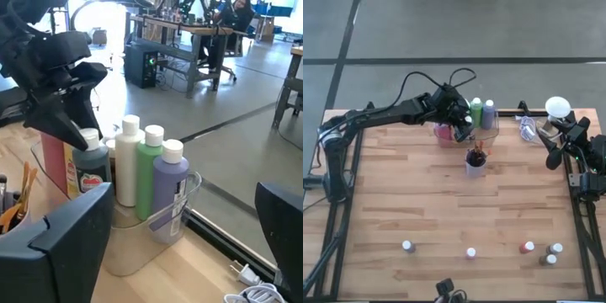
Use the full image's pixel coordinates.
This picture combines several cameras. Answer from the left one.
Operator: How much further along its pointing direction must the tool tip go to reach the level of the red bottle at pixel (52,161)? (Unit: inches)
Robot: Approx. 12.0 inches.
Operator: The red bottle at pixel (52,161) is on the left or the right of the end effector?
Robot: Left.
